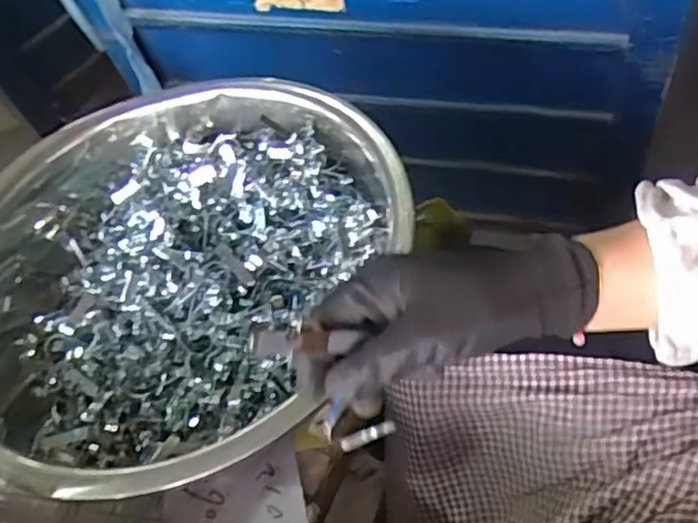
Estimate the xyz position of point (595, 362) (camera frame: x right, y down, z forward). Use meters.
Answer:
(0.175, 0.072, 0.457)

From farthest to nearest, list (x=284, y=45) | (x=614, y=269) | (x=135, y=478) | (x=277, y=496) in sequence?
(x=284, y=45), (x=277, y=496), (x=135, y=478), (x=614, y=269)

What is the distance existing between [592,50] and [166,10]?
0.59 m

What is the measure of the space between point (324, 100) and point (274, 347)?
356 mm

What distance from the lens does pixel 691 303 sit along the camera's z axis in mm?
353

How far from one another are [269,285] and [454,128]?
0.56 meters

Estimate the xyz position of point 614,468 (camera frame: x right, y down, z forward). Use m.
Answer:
(0.185, 0.145, 0.449)

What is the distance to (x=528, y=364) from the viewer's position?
47.5cm

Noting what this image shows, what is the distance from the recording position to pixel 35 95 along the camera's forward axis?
156.5 cm

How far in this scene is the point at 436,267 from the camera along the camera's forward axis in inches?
13.69

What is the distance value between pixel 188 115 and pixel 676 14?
1.872ft

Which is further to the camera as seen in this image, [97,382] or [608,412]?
[97,382]

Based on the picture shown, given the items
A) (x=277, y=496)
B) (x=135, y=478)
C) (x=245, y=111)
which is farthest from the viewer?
(x=245, y=111)

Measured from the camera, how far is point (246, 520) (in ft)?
1.66

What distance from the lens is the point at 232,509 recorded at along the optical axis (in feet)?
1.67

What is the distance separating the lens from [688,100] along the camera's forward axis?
1663 millimetres

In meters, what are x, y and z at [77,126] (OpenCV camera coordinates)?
(-0.253, -0.128, 0.657)

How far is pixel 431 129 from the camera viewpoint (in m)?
1.03

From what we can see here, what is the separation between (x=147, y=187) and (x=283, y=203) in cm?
11.5

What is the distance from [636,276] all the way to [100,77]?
1608 millimetres

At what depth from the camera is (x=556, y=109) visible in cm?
92.0

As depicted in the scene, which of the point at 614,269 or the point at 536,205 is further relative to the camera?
the point at 536,205

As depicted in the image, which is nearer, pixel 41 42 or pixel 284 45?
pixel 284 45
